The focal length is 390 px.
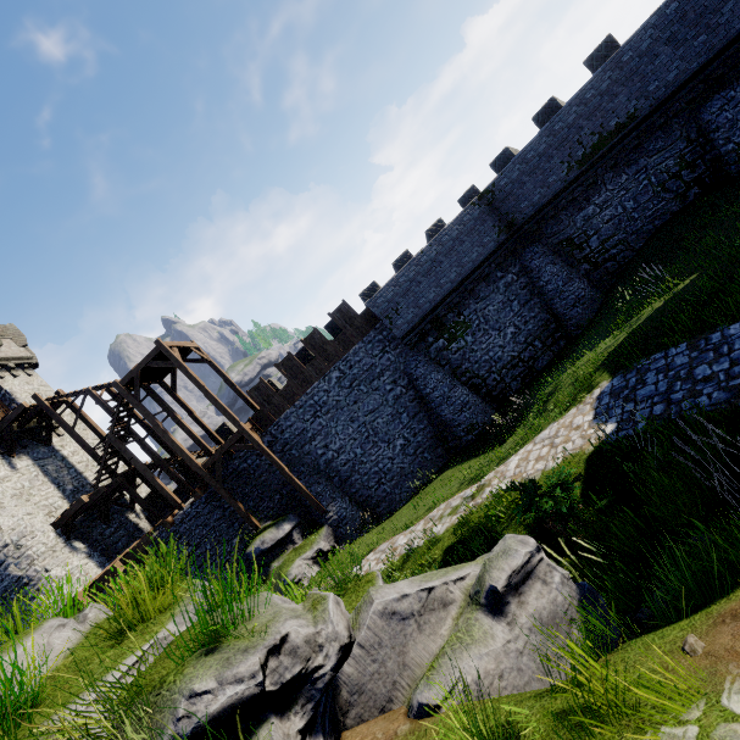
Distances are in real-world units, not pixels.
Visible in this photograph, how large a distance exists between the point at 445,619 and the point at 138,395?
64.4 feet

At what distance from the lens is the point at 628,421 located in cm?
837

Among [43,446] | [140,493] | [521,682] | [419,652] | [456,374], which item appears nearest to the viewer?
[521,682]

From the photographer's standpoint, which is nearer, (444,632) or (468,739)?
(468,739)

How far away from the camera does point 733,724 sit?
6.43 feet

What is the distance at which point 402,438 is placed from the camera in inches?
828

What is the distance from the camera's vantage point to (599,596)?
4252 millimetres

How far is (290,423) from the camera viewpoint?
20.8 meters

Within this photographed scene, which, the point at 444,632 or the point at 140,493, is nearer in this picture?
the point at 444,632

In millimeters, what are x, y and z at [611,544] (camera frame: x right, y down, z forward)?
(3704, 2666, 6059)

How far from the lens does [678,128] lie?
606 inches

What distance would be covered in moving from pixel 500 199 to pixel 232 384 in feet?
58.9

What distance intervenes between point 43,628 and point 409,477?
1755 centimetres

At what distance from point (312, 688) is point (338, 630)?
0.42 m

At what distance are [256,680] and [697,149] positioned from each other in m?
21.8

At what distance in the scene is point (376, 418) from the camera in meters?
20.9

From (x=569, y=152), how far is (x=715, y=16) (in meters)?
5.52

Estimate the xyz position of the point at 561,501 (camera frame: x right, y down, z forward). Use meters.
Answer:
(3.27, 2.24, 6.73)

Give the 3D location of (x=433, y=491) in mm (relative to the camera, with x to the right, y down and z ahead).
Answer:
(2712, 5168, 16709)

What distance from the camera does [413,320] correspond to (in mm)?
20184

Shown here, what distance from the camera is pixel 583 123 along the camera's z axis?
1636 cm

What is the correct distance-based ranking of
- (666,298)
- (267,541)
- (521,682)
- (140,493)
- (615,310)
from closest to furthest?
1. (521,682)
2. (666,298)
3. (615,310)
4. (267,541)
5. (140,493)

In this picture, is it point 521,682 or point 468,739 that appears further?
point 521,682
